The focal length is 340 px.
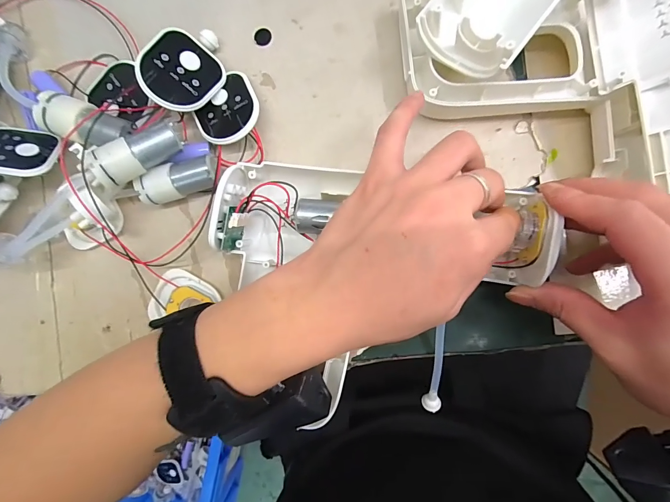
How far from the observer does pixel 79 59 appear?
0.275m

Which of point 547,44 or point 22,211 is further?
point 22,211

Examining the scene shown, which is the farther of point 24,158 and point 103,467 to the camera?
point 24,158

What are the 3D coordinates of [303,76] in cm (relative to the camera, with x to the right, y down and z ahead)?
(-2.4, -13.3, 26.1)

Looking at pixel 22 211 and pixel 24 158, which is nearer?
pixel 24 158

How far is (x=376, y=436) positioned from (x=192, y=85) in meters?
0.318

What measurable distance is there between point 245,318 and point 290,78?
0.192 meters

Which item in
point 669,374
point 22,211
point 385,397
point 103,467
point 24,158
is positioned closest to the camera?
point 669,374

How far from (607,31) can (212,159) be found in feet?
0.888

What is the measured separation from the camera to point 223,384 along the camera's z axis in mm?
161

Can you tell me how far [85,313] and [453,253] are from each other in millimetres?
291

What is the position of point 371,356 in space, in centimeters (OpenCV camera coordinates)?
(2.7, 8.0, 25.6)

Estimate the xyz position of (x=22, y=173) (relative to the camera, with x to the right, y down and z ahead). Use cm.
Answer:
(-21.8, -5.4, 23.8)

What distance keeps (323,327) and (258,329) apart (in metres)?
0.030

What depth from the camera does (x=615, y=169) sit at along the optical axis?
225 mm

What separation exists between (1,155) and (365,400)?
370 mm

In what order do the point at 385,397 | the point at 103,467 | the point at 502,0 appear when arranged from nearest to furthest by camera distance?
the point at 103,467 → the point at 502,0 → the point at 385,397

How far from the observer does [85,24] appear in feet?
0.886

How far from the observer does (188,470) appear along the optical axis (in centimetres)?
66.1

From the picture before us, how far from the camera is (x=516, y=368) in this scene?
33.7cm

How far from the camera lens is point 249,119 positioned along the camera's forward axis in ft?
0.795

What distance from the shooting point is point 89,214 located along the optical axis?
234 millimetres

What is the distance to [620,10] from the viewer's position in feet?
0.680
